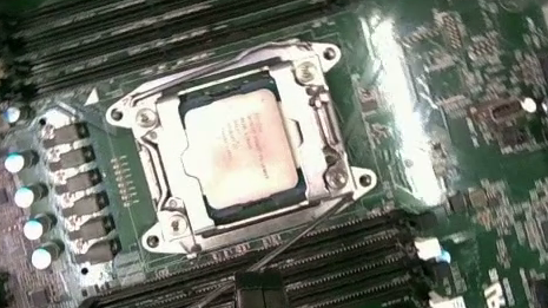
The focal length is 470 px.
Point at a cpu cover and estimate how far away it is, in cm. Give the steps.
Location: (325, 139)
Edge pixels: (145, 176), (336, 118)
Span in pixels = √((336 - 145)² + (176 - 118)²) = 200 px
True span ≈ 8.3 cm
Distance from the camera = focal length · true span / span in pixels = 470 · 8.3 / 200 = 19.5 cm
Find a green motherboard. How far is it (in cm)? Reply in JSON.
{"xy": [447, 126], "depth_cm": 20.1}
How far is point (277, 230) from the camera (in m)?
0.20
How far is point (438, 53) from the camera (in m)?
0.20
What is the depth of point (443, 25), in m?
0.20
